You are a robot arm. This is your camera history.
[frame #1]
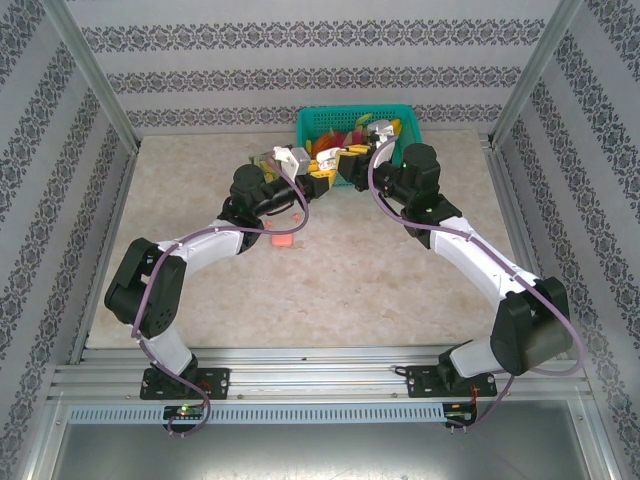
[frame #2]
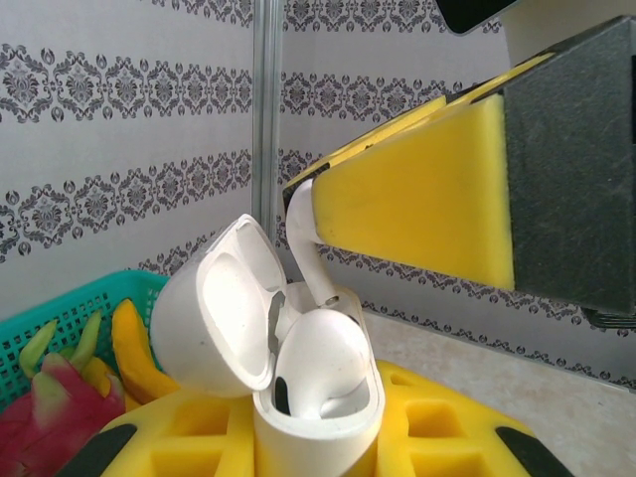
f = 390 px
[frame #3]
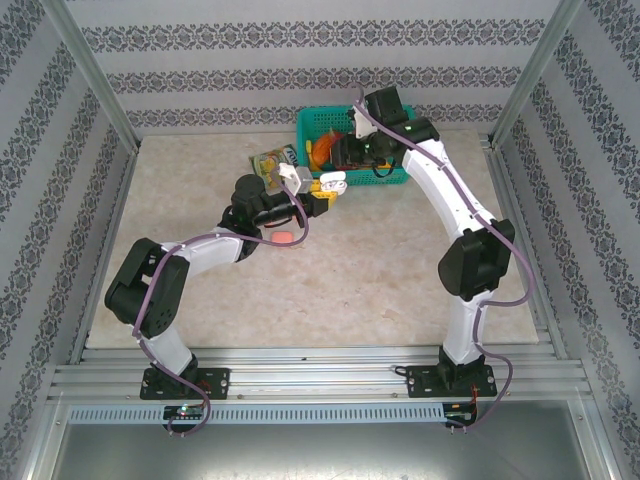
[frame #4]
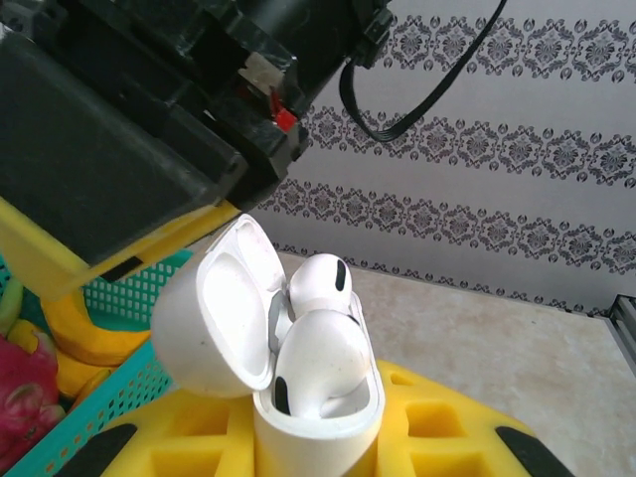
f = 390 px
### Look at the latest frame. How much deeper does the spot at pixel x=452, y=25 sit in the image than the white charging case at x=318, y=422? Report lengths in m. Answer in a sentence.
Relative to the white charging case at x=318, y=422, the spot at pixel x=452, y=25 is further back by 0.477 meters.

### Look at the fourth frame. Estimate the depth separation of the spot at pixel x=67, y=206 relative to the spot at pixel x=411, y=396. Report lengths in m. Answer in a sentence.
Along the optical axis, the spot at pixel x=67, y=206 lies beyond the spot at pixel x=411, y=396 by 0.025 meters.

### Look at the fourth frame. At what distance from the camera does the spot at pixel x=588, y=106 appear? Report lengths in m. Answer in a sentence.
The depth at the spot at pixel x=588, y=106 is 0.517 meters.

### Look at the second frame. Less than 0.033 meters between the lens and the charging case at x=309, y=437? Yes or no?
no

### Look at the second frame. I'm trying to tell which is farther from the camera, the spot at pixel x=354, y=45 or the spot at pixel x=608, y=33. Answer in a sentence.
As for the spot at pixel x=354, y=45 and the spot at pixel x=608, y=33, the farther away is the spot at pixel x=354, y=45.

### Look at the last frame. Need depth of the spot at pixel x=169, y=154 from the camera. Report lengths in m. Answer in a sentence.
Looking through the camera, the spot at pixel x=169, y=154 is about 0.096 meters away.

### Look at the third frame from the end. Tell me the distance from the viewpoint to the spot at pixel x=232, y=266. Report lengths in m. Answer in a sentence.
The estimated depth of the spot at pixel x=232, y=266 from the camera is 0.071 meters.

